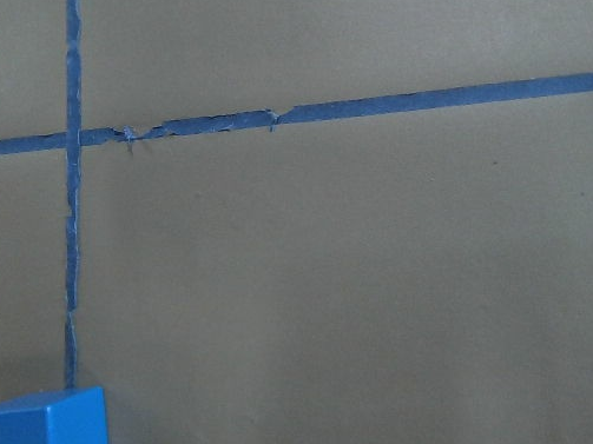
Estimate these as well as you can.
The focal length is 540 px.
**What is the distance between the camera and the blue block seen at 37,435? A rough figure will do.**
11 inches

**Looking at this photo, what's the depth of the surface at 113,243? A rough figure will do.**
13 inches

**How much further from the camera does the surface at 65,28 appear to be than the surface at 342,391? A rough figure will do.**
2 inches

